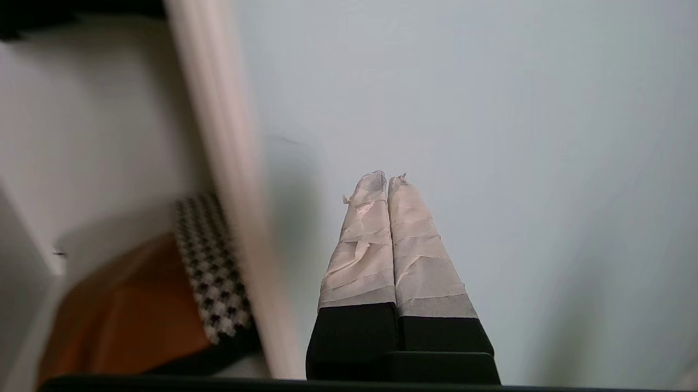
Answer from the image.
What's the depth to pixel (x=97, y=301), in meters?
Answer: ~0.422 m
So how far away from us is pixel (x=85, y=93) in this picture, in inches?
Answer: ~23.7 in
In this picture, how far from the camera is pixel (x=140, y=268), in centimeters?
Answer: ~45.9 cm
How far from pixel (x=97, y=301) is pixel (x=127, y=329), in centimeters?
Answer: ~4.9 cm
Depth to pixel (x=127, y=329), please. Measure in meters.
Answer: ~0.423 m
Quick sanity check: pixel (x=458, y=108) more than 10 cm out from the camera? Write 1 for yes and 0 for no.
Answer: 1
